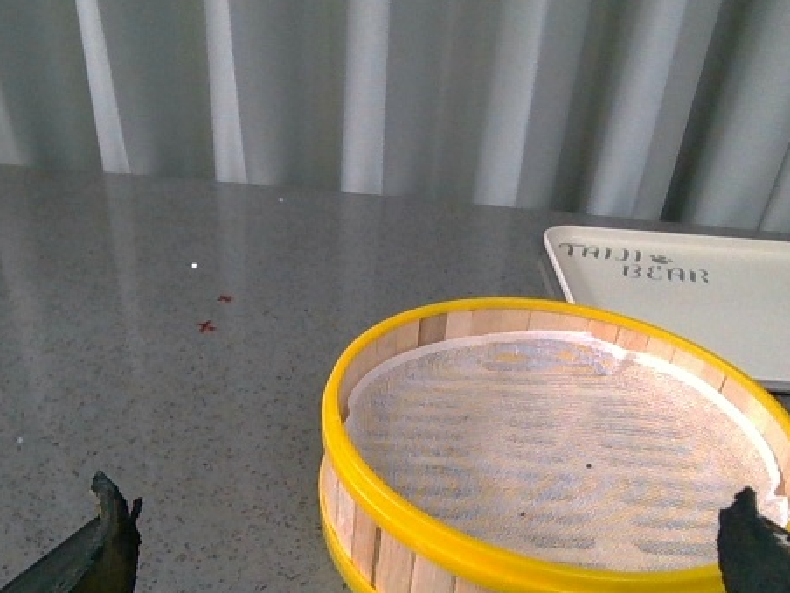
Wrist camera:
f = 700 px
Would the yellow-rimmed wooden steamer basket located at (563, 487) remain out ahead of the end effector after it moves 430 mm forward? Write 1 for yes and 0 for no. 0
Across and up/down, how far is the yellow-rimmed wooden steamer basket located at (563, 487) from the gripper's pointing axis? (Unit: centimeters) It's 9.0 cm to the right and 14.1 cm down.
